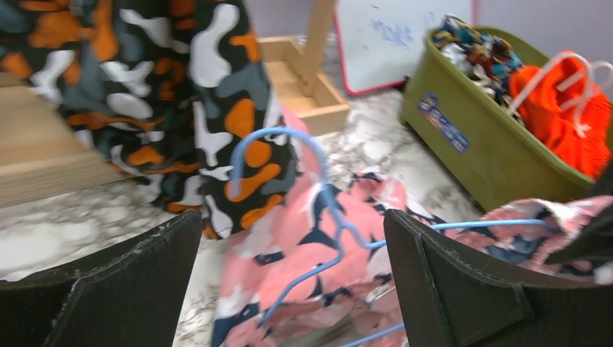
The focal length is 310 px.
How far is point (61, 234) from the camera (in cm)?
36.1
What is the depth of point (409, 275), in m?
0.12
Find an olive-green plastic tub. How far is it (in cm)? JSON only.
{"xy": [507, 169], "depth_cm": 45.8}
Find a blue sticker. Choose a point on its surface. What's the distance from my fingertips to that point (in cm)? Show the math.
Where the fingertips would meet: pixel (294, 217), depth ≈ 14.9 cm
Blue sticker: pixel (429, 104), depth ≈ 55.1 cm
Ahead = object depth − fingertip depth = 55.1 − 14.9 = 40.2 cm
Right of the fingertips ≈ 21.9 cm
Down from the fingertips ≈ -14.8 cm
Distance = √(ahead² + right² + down²) = √(40.2² + 21.9² + (-14.8)²) = 48.1 cm
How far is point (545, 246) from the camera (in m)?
0.22
